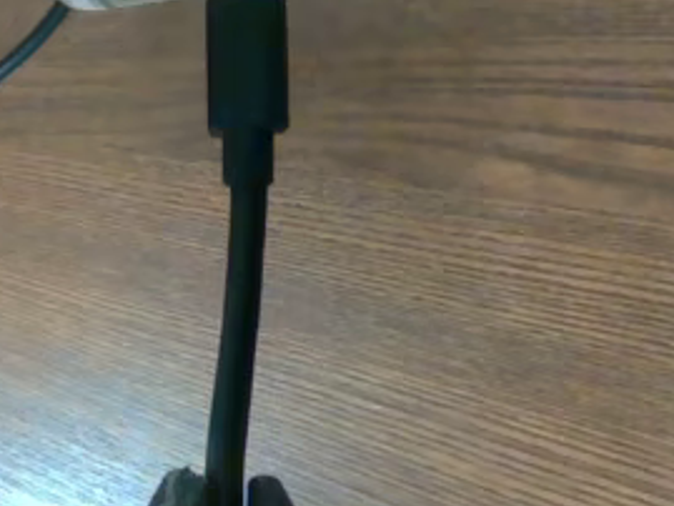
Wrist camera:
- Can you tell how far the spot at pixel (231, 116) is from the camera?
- roughly 0.102 meters
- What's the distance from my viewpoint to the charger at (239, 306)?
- roughly 0.104 meters
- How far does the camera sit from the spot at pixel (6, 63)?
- roughly 0.330 meters
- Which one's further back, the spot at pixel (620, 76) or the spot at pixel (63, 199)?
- the spot at pixel (63, 199)
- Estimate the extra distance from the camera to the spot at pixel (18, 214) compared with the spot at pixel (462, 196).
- roughly 0.089 meters
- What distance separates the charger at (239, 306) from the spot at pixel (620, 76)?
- roughly 0.152 meters
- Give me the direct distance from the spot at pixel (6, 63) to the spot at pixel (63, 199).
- roughly 0.071 meters
